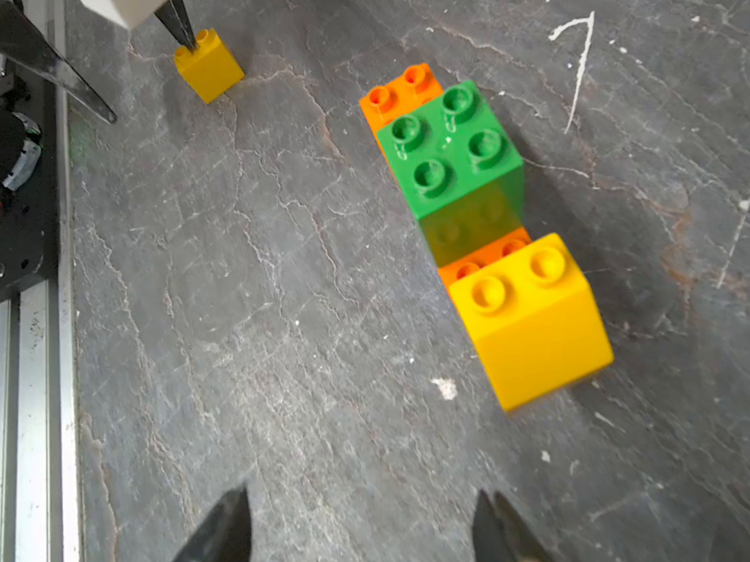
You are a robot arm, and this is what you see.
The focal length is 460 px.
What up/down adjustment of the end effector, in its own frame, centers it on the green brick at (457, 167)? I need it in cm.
You'd move 5.0 centimetres up.
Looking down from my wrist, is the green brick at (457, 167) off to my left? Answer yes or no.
No.
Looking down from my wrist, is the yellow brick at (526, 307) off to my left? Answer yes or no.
No.
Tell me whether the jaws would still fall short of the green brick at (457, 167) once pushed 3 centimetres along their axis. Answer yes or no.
Yes.
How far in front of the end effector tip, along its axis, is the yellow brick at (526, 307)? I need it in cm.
Looks like 3.7 centimetres.
